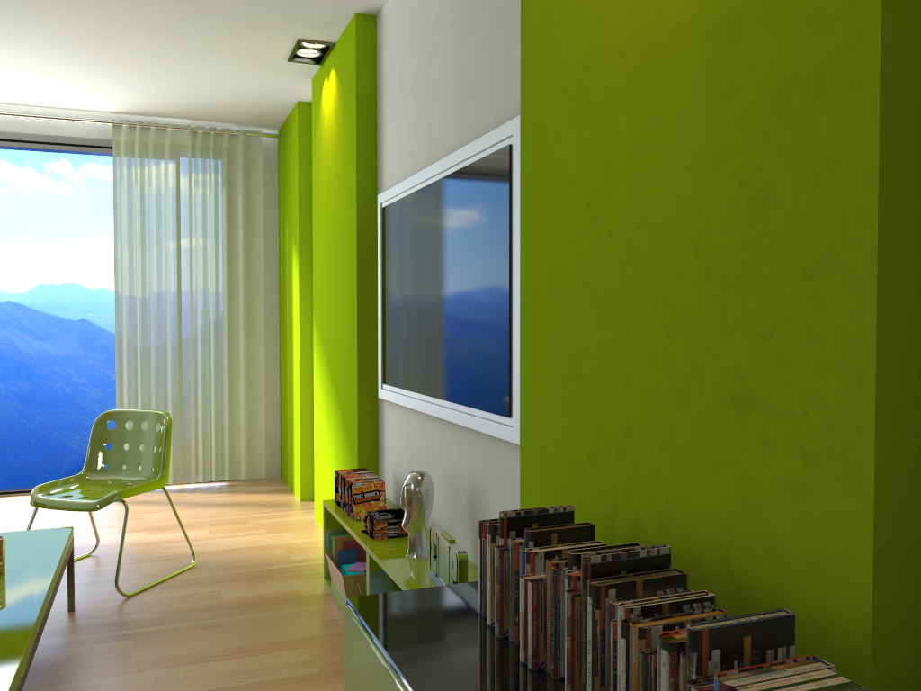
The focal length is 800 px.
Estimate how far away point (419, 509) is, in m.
2.73
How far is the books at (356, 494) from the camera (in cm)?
345.3
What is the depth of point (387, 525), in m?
3.03
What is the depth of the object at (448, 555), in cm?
242.3
